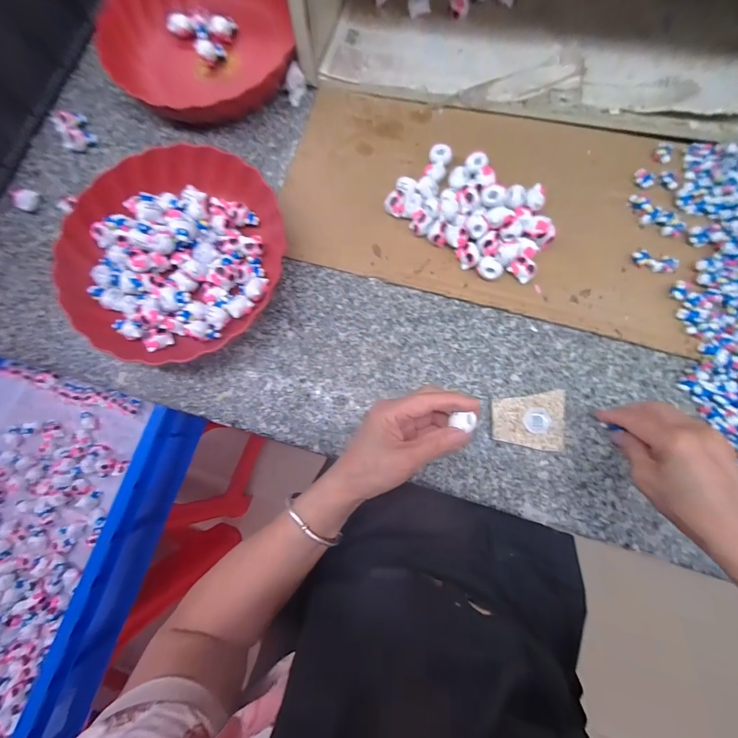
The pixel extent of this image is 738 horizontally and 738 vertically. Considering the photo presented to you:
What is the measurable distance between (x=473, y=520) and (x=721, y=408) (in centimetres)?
28.2

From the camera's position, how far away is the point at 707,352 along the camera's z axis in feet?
1.12

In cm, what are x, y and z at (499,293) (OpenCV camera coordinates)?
(14.5, -8.4, 37.1)

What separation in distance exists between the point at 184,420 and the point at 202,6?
60.0cm

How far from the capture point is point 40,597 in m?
0.52

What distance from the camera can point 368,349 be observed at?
14.67 inches

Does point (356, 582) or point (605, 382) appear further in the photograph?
point (605, 382)

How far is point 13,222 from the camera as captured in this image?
1.373ft

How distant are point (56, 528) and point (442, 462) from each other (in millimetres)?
668

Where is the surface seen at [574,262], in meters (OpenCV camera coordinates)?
(0.228, -0.118, 0.369)

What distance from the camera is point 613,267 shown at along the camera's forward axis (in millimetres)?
371

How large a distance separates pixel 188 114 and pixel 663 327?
589 millimetres

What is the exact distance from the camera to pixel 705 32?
412 millimetres

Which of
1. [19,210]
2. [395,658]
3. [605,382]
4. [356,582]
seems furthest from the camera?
[19,210]

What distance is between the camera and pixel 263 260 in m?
0.39

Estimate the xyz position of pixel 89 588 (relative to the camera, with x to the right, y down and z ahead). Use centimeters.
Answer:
(-37.3, 29.3, 44.5)

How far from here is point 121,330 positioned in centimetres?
35.9

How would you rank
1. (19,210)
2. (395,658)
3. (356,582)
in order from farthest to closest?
1. (19,210)
2. (356,582)
3. (395,658)

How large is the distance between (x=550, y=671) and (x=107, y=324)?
56.6 cm

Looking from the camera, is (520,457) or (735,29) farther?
(735,29)

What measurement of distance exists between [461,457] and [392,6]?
0.58m

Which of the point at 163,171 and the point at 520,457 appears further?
the point at 163,171

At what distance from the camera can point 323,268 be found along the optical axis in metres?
0.39
